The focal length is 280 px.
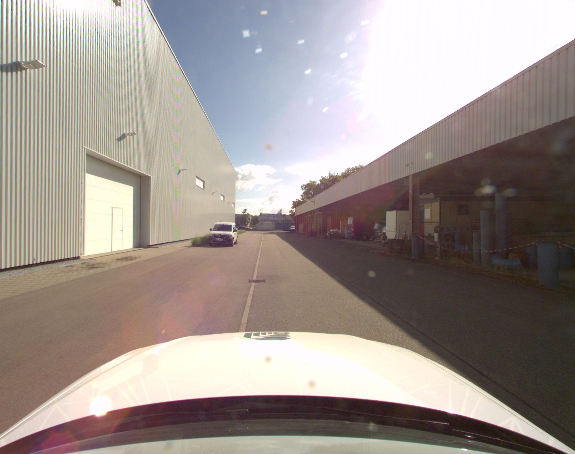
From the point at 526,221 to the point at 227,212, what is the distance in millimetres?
43862

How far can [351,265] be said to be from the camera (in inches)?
411

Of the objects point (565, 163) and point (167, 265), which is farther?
point (565, 163)

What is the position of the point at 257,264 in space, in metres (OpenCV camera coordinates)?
(-1.30, 1.55, 11.53)

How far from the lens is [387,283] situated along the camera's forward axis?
24.4ft

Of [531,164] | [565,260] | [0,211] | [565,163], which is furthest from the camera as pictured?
[531,164]

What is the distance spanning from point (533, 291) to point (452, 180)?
729 inches

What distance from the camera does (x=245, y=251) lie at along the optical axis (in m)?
17.1

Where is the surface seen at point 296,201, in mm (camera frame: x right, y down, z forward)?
(2077, -7002, 77906)

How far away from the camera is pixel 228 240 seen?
778 inches

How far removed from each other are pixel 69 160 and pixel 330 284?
1007 cm

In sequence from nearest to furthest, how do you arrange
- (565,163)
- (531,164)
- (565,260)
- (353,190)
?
(565,260), (565,163), (531,164), (353,190)

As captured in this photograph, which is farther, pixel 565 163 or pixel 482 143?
pixel 565 163

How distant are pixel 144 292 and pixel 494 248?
11.4 meters

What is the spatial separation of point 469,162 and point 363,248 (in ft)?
23.6

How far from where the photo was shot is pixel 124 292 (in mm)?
5946

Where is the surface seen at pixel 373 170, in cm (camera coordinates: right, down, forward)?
(551, -368, 1896)

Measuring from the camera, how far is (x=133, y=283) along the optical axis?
6.88 meters

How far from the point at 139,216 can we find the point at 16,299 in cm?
1254

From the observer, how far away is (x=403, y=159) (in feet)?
49.2

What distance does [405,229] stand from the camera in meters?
17.7

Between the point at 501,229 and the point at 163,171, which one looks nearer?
the point at 501,229

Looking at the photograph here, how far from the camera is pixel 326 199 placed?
3323 cm
